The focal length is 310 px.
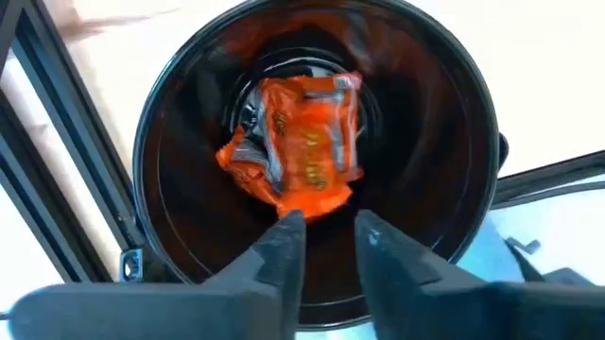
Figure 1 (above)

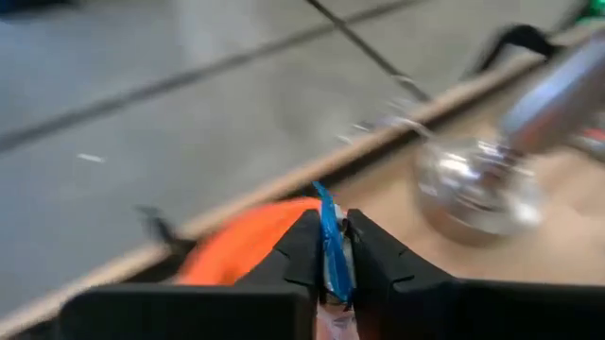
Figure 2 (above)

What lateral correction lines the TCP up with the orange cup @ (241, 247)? 5.7 cm left
